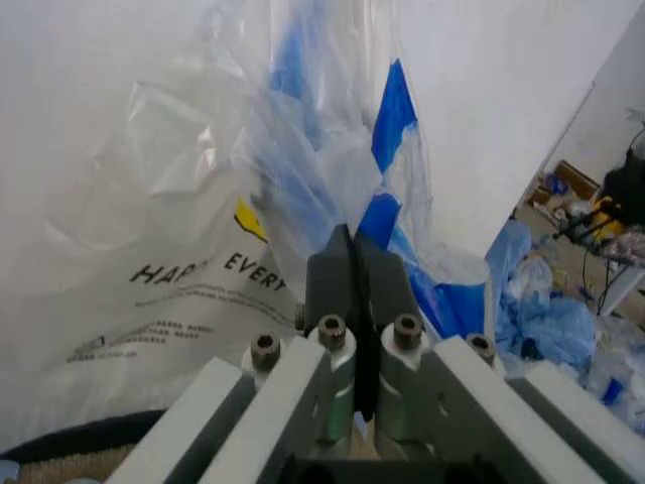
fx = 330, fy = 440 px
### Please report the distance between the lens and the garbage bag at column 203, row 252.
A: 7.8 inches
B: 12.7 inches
B: 12.7 inches

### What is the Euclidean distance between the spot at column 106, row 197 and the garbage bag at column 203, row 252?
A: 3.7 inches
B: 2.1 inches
A: 3.7 inches

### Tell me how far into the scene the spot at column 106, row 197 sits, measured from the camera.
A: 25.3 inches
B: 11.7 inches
B: 11.7 inches

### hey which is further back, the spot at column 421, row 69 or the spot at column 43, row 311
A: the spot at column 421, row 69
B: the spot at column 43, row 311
A: the spot at column 421, row 69

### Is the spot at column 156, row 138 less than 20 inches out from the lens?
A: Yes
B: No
A: Yes

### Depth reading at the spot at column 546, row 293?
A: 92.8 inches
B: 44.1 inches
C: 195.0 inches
B: 44.1 inches

